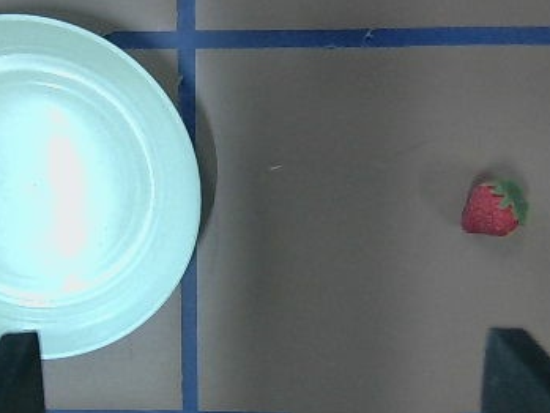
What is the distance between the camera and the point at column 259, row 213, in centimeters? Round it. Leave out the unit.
43
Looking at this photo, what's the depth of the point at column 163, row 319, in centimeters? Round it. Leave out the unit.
45
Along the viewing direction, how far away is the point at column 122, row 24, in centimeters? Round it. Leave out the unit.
40
